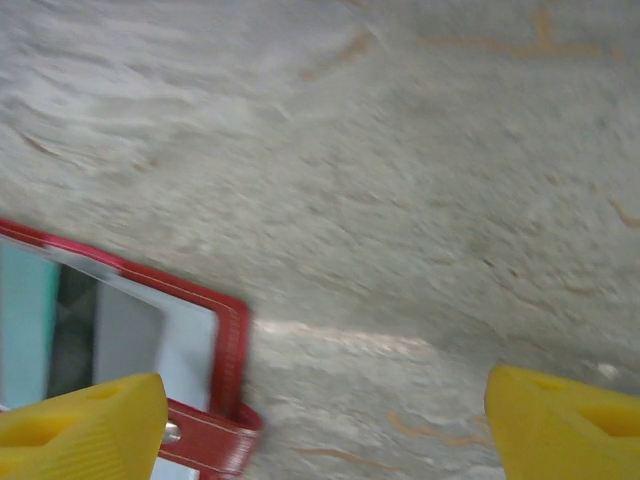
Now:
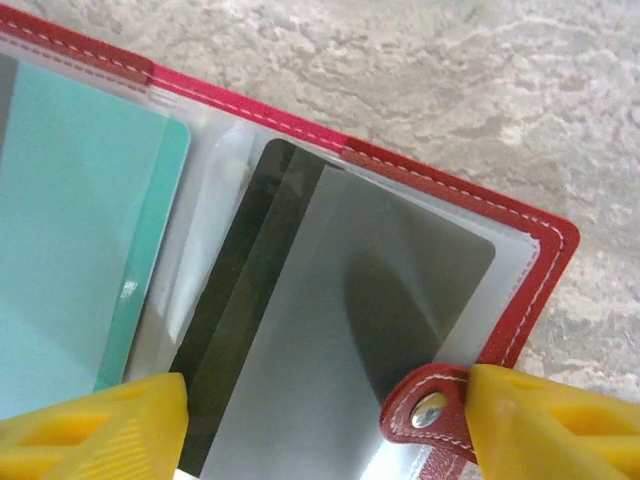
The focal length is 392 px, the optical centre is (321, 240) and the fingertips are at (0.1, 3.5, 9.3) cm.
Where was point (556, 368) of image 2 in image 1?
[271, 401]
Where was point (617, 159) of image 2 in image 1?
[267, 259]
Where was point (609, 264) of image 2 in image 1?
[283, 329]
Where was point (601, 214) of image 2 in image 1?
[268, 296]
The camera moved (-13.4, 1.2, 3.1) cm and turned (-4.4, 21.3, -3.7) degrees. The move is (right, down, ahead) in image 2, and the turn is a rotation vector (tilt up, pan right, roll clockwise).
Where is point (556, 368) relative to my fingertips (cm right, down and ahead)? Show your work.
Same point in image 1: (271, 401)
Lens distortion: small
Corrected for the turn = (271, 401) rotated by (4.4, -21.3, 3.7) degrees = (101, 376)
Parallax in x = 101 - 556 = -455 px
Pixels from centre = 101 - 321 = -220 px
Depth = (focal length * move right - pixels from centre * move ahead) / parallax = (392 * (-13.4) - (-220) * 3.1) / (-455) = (-5252.8 - (-682)) / (-455) = -4570.8 / (-455) = 10.0 cm
Right of the camera = (x - centre x) * depth / focal length = (556 - 321) * 10.0 / 392 = 6.0 cm
Down from the camera = (y - centre y) * depth / focal length = (368 - 240) * 10.0 / 392 = 3.3 cm
From the fingertips = (right, down, depth) - fingertips = (6.0, 3.3, 10.0) - (0.1, 3.5, 9.3) = (5.9, -0.2, 0.7) cm
Between the fingers? no
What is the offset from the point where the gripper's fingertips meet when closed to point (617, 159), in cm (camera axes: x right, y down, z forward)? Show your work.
Same point in image 1: (267, 259)
Lens distortion: small
Corrected for the turn = (267, 259) rotated by (4.4, -21.3, 3.7) degrees = (102, 220)
Parallax in x = 102 - 617 = -515 px
Pixels from centre = 102 - 321 = -219 px
Depth = (focal length * move right - pixels from centre * move ahead) / parallax = (392 * (-13.4) - (-219) * 3.1) / (-515) = (-5252.8 - (-678.9)) / (-515) = -4573.9 / (-515) = 8.9 cm
Right of the camera = (x - centre x) * depth / focal length = (617 - 321) * 8.9 / 392 = 6.7 cm
Down from the camera = (y - centre y) * depth / focal length = (159 - 240) * 8.9 / 392 = -1.8 cm
From the fingertips = (right, down, depth) - fingertips = (6.7, -1.8, 8.9) - (0.1, 3.5, 9.3) = (6.6, -5.3, -0.4) cm
Between the fingers? no
